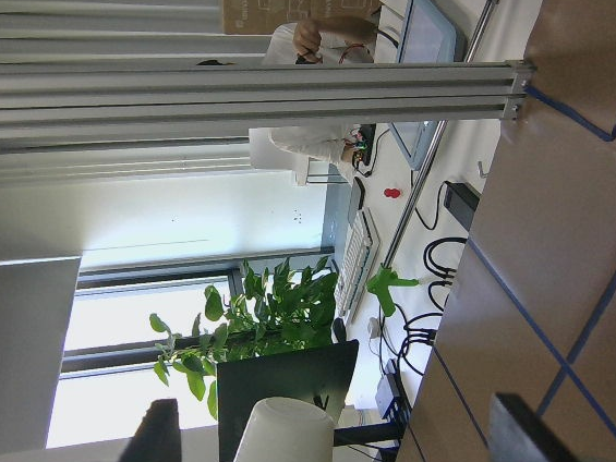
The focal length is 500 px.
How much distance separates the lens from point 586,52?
1.669 feet

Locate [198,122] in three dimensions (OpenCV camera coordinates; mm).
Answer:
(-115, -115, 530)

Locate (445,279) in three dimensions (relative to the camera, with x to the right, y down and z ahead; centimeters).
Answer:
(24.9, 8.8, 92.2)

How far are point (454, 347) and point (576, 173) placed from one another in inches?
15.44

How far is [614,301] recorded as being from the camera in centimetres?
50.7

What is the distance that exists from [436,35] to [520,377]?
0.576 meters

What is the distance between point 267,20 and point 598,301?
254.7cm

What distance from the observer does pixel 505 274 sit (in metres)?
0.680

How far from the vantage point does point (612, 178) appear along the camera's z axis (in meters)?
0.495

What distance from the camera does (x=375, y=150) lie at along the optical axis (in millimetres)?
1287

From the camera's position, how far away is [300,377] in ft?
3.751

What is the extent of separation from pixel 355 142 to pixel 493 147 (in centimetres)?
58.6

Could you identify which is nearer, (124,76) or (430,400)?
(124,76)

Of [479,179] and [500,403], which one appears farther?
[479,179]

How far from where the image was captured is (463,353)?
0.810m

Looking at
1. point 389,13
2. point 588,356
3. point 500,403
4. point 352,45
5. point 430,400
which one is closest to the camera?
point 500,403

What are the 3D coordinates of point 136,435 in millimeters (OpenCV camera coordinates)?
(-42, 50, 122)

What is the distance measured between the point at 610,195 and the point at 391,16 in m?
0.774

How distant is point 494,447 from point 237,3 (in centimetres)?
283.4

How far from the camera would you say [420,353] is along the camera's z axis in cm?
108.9

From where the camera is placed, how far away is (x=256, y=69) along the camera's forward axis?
52.1 cm

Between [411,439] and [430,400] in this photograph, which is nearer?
[430,400]

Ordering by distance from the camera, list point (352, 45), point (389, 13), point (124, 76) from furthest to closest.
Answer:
point (352, 45)
point (389, 13)
point (124, 76)
